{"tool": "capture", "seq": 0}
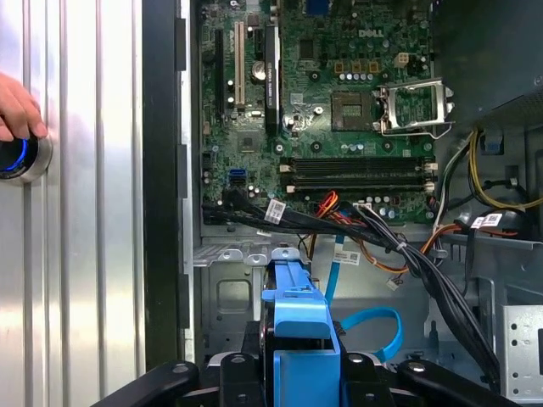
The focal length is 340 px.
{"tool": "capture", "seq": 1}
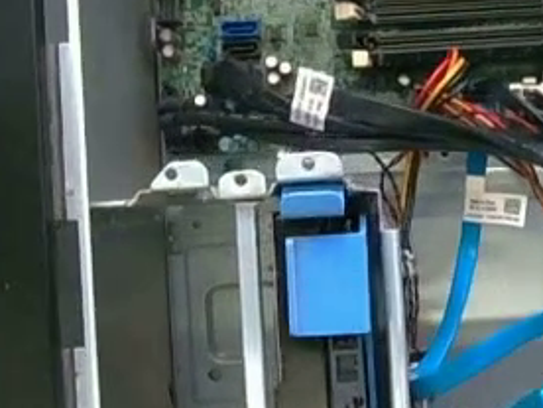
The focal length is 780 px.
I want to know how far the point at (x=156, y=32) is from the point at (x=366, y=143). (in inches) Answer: 4.6 inches
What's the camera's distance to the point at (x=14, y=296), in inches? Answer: 7.9 inches
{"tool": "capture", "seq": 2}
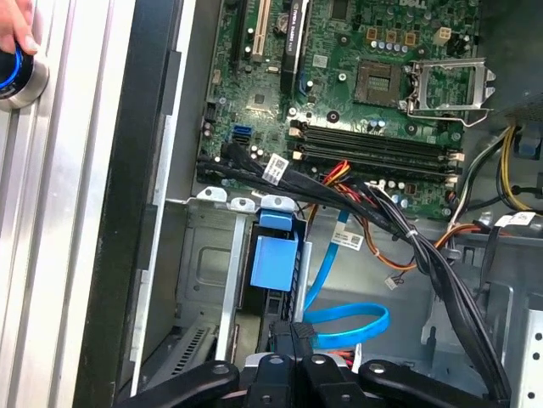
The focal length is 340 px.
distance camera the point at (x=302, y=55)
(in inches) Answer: 9.9 inches
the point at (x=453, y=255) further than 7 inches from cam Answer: yes
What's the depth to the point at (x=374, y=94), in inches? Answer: 12.5 inches
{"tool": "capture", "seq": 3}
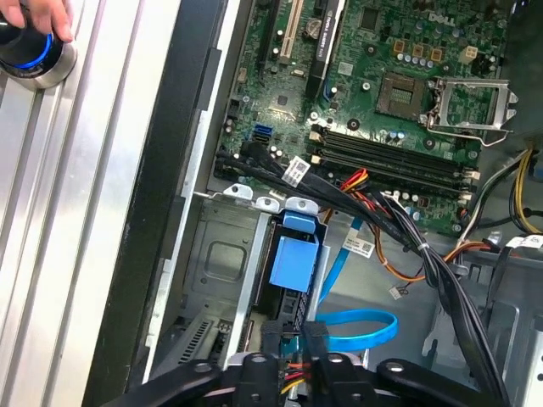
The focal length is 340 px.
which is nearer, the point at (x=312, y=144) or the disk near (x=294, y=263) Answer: the disk near (x=294, y=263)
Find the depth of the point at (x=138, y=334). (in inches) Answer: 6.4 inches
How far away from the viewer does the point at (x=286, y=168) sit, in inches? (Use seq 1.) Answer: 8.1 inches
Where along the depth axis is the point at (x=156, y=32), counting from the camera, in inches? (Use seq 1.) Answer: 13.6 inches
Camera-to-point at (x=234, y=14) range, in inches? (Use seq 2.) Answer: 12.6 inches
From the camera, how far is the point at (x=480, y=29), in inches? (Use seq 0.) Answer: 11.3 inches
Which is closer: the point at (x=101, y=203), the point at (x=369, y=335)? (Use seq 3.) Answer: the point at (x=369, y=335)
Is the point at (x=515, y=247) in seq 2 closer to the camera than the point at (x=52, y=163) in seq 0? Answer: yes
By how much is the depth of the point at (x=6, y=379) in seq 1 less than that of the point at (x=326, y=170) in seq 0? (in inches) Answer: 5.7 inches
